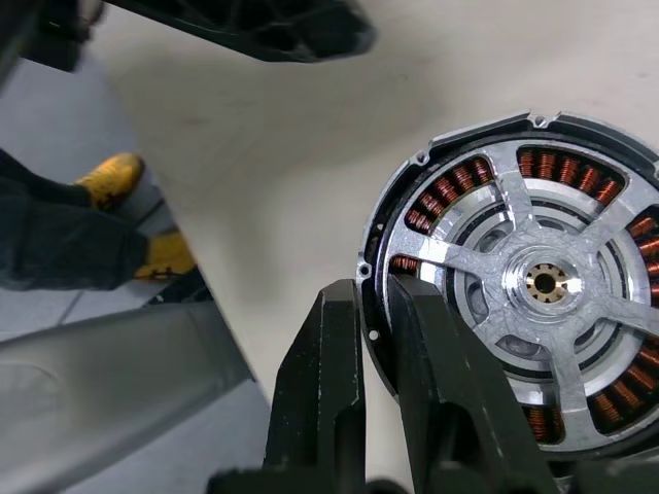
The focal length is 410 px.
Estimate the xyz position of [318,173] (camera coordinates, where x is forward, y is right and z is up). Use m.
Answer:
(0.143, -0.003, 0.029)

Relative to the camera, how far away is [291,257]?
140 mm

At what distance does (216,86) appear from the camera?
152 mm

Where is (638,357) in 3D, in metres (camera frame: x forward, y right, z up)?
(0.090, 0.069, -0.023)

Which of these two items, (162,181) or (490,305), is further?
(162,181)

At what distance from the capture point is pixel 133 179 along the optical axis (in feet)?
2.884

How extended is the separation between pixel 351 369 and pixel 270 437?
0.016 meters

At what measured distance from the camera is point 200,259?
145 mm

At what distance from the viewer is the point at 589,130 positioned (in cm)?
9.3

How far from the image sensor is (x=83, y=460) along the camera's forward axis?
0.231m

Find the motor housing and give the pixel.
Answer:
(515, 289)

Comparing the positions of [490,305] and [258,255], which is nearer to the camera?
[490,305]

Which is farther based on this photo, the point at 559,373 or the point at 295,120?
the point at 295,120

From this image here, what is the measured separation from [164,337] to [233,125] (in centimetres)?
18.2

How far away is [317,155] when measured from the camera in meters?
0.144

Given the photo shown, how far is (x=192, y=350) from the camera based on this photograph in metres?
0.289

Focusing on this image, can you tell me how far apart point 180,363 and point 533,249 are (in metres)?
0.252

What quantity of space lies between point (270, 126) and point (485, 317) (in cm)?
10.0
